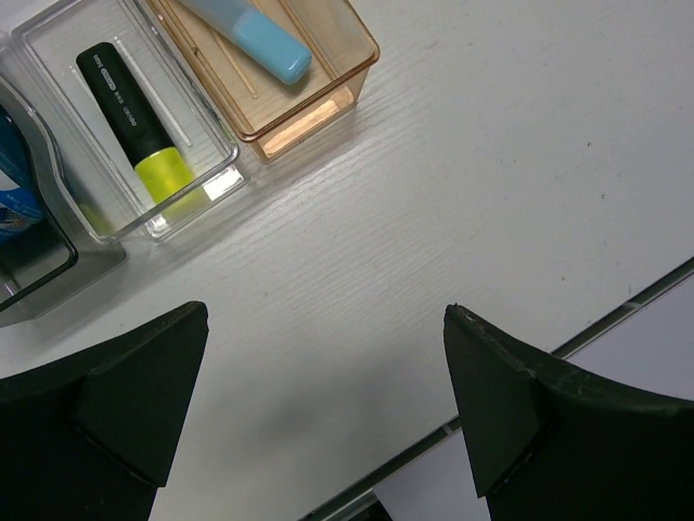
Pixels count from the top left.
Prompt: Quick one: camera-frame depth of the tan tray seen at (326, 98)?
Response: About 20.2 centimeters.

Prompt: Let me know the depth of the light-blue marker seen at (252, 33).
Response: About 24.3 centimeters.

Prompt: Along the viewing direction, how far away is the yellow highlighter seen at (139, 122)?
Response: About 24.3 centimeters.

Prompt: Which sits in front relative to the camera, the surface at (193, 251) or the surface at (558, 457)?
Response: The surface at (558, 457).

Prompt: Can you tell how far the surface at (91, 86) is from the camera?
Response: About 24.5 centimeters.

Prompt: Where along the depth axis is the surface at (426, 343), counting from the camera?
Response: About 27.2 centimeters.

